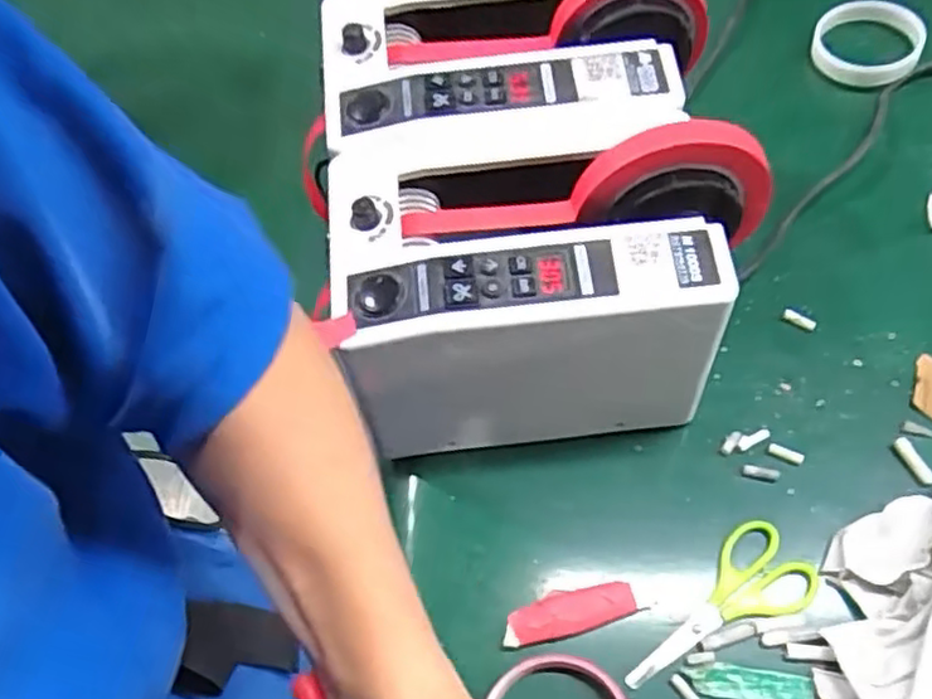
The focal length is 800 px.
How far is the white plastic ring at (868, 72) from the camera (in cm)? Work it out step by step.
Opposite edges: (810, 42), (926, 42)
True size across the line of sight ~ 9.4 cm
Apparent size = 926 - 810 = 116 px
Distance from the camera = focal length * true size / apparent size = 800 * 9.4 / 116 = 64.8 cm
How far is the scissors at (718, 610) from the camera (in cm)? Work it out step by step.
Opposite edges: (759, 520), (635, 689)
True size across the line of sight ~ 12.6 cm
Apparent size = sqrt((759 - 635)**2 + (689 - 520)**2) = 210 px
Distance from the camera = focal length * true size / apparent size = 800 * 12.6 / 210 = 48.0 cm
